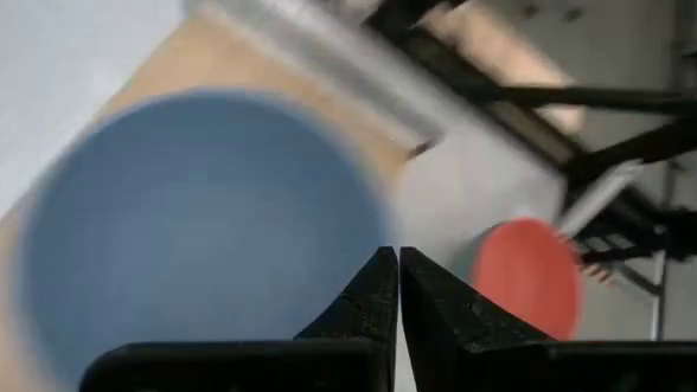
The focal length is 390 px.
[request] between the red bowl located at x=528, y=271 and the point at x=573, y=37 which is further from camera
[reply] point at x=573, y=37
[request] Is the point at x=71, y=135 more remote from the camera than the point at x=218, y=88?
[reply] Yes
[request] What distance separates the red bowl located at x=528, y=271 from the point at x=71, y=135, in millimeters? No need to be exact.
[reply] 490
[request] dist the point at x=573, y=37 to the point at x=218, y=88, in millimeters? No need to be exact.
[reply] 2357
